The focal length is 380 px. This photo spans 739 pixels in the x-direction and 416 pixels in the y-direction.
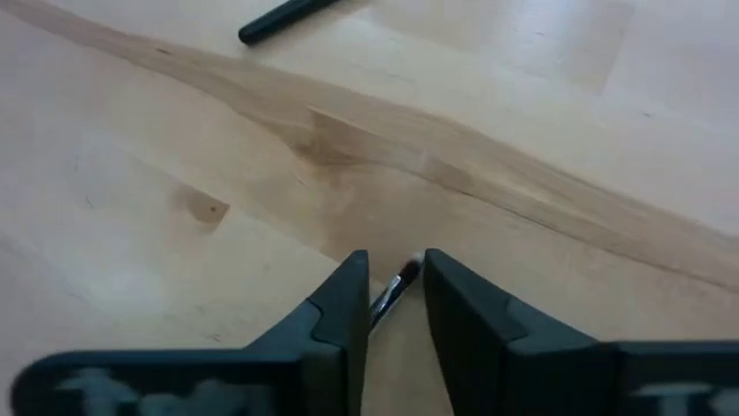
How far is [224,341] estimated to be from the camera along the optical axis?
0.365ft

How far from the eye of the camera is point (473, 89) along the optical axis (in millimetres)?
131

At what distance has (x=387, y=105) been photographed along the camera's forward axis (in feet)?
0.434

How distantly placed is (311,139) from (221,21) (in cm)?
7.0

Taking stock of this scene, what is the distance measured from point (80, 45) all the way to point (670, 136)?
226 millimetres

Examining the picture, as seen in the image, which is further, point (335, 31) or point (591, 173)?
point (335, 31)

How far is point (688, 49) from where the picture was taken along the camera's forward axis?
12.7 cm

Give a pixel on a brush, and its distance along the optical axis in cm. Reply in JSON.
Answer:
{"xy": [403, 275], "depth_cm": 11.2}

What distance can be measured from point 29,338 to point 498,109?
169 mm

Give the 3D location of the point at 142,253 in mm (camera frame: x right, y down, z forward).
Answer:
(-74, 16, 123)

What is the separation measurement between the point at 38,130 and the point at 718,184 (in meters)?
0.237

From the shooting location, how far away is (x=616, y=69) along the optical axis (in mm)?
127

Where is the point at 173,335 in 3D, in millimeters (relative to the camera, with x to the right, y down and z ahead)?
(-59, 40, 114)

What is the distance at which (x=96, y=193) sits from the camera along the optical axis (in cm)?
13.3

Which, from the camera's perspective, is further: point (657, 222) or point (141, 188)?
point (141, 188)

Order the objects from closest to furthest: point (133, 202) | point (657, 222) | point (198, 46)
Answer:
point (657, 222), point (133, 202), point (198, 46)

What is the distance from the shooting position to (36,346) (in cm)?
11.7

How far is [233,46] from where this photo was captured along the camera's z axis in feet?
0.488
